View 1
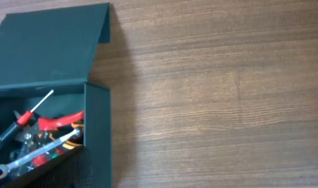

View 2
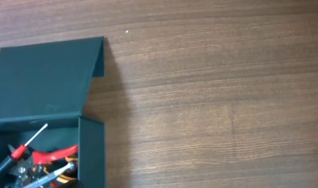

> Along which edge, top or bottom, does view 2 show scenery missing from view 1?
Top.
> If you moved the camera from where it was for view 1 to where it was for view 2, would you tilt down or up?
Up.
